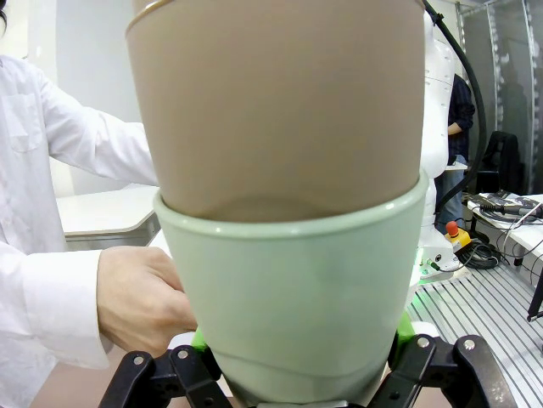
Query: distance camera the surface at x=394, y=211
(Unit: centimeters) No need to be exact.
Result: approximately 6 cm
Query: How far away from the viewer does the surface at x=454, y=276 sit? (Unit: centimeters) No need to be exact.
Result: approximately 76 cm
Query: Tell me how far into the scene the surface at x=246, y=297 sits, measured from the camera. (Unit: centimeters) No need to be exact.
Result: approximately 7 cm
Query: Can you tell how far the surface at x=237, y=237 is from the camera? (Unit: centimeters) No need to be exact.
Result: approximately 6 cm
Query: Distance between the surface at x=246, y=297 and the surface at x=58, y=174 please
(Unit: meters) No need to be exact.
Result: approximately 2.07 m
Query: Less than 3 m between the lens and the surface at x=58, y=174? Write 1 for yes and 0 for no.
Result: 1
